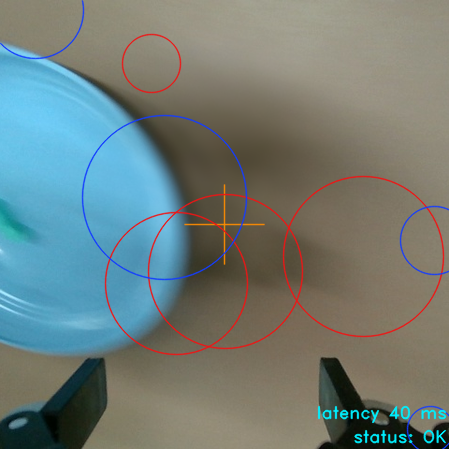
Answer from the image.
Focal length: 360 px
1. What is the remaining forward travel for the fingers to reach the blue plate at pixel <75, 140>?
59 millimetres
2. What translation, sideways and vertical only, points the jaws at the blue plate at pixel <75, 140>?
left by 85 millimetres, up by 109 millimetres
